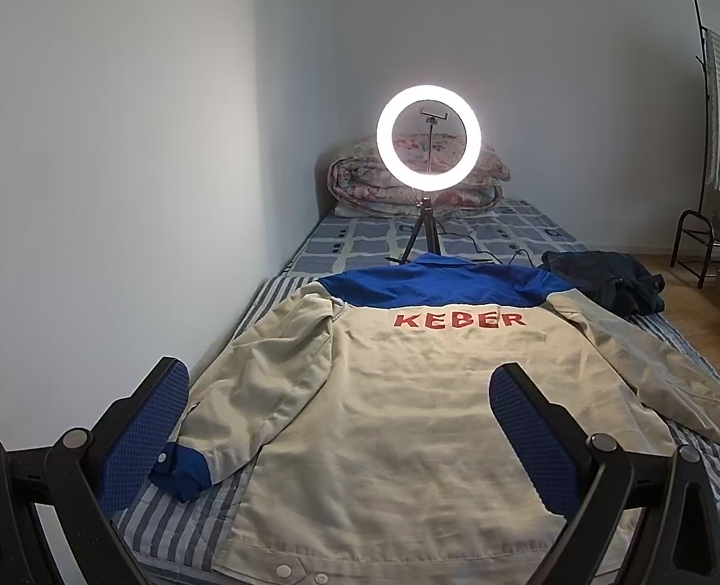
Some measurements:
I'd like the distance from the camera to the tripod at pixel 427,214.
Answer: 93 cm
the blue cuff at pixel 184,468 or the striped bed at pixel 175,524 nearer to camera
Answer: the striped bed
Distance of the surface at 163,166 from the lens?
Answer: 46 cm
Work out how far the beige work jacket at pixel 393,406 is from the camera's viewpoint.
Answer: 51 cm
